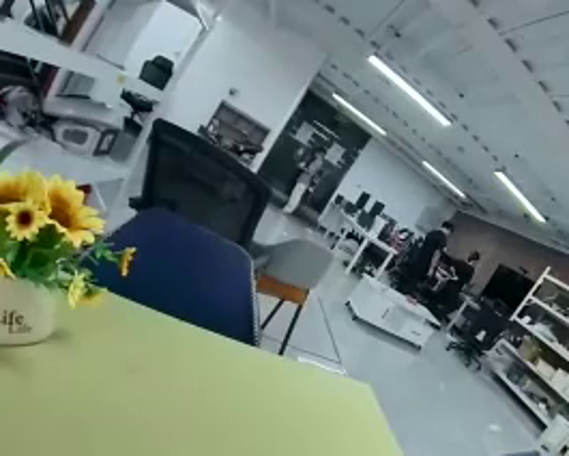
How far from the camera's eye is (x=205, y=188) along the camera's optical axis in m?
1.196

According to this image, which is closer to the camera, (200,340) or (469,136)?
(200,340)

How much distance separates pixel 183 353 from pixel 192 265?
0.359m

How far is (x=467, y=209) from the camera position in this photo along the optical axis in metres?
4.552

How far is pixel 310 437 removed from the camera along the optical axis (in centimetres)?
39.3

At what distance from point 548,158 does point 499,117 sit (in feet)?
2.536

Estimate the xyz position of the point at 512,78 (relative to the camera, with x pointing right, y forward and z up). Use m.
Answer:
(1.856, 2.440, 1.497)

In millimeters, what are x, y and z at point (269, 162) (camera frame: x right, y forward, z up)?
(-244, 5347, 999)

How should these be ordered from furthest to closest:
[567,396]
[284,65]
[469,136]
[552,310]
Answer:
[284,65] → [469,136] → [552,310] → [567,396]

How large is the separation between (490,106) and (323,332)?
3.109 m

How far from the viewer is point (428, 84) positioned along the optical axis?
4004 millimetres

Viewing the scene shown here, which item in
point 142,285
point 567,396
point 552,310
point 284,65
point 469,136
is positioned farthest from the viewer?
point 284,65

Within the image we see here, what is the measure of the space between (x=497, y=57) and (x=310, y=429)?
10.413ft

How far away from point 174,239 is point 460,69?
3.547 meters

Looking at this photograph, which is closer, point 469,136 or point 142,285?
point 142,285

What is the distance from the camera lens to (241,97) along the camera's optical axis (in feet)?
16.907

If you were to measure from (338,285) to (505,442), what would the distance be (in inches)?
113.57

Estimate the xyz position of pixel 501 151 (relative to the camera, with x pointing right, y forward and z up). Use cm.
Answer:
(283.1, 388.0, 123.7)

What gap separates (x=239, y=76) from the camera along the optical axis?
507.5cm

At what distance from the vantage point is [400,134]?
4721mm

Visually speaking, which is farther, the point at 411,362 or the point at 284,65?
the point at 284,65

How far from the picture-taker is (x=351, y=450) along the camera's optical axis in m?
0.391

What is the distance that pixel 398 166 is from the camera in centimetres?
465.4
